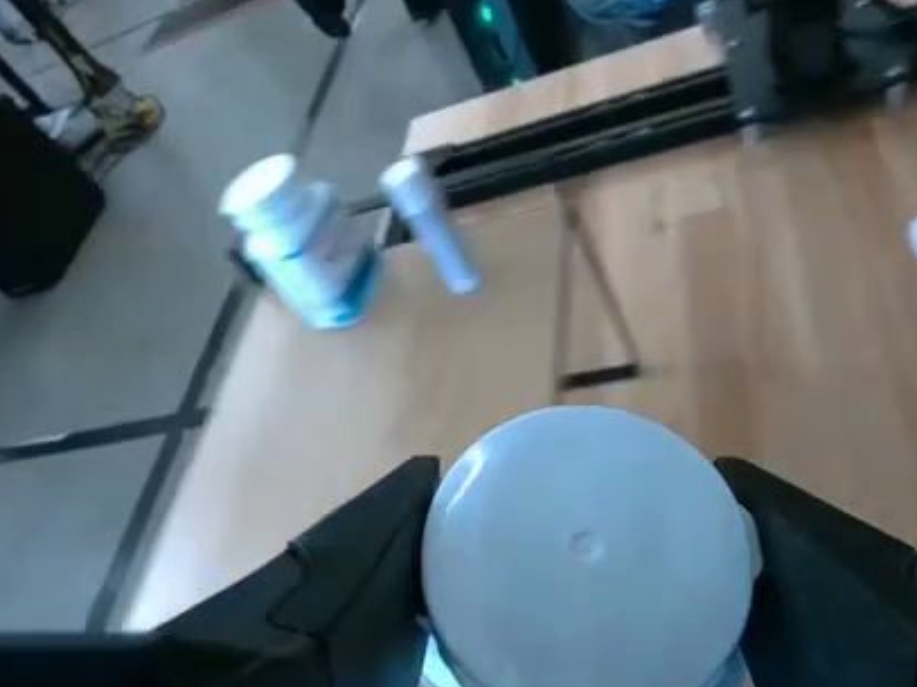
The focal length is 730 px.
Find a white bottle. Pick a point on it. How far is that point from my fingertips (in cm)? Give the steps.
Where the fingertips would meet: at (591, 494), depth ≈ 11.0 cm
White bottle: at (309, 251), depth ≈ 35.8 cm
Ahead = object depth - fingertip depth = 35.8 - 11.0 = 24.8 cm
Right of the fingertips ≈ -11.5 cm
Down from the fingertips ≈ -7.6 cm
Total distance = sqrt(ahead^2 + right^2 + down^2) = sqrt(24.8^2 + (-11.5)^2 + (-7.6)^2) = 28.4 cm
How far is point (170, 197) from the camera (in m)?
3.220
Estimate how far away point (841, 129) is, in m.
0.557
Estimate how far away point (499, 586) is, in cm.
8.4
